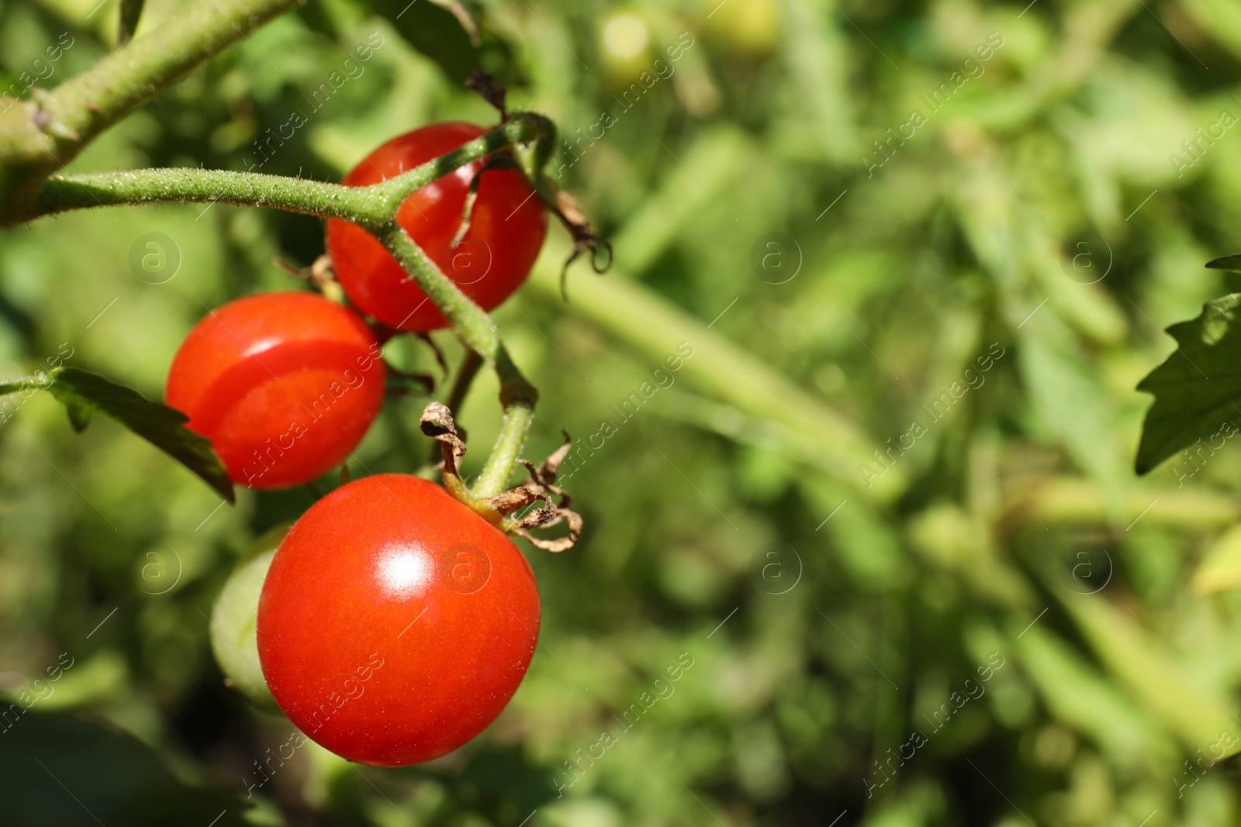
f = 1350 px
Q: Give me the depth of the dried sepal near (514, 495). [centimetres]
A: 12.5 centimetres
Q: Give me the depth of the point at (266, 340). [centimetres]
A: 13.7 centimetres
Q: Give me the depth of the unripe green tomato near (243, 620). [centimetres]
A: 14.0 centimetres
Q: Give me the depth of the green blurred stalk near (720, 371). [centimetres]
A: 22.2 centimetres
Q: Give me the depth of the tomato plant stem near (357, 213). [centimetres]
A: 12.3 centimetres
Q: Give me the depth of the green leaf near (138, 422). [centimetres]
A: 12.5 centimetres
